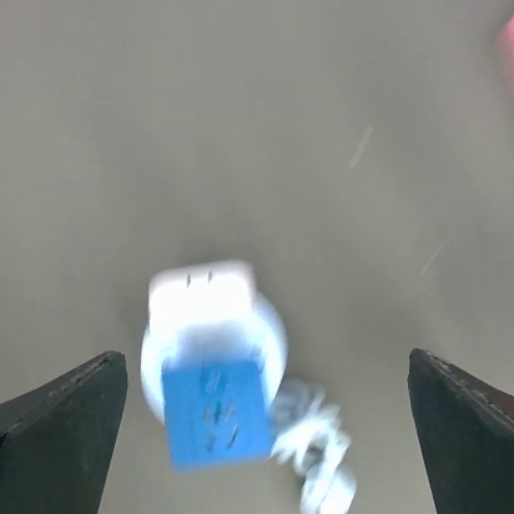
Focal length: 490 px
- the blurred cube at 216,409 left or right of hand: left
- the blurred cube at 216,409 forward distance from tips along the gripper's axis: 5.1 centimetres
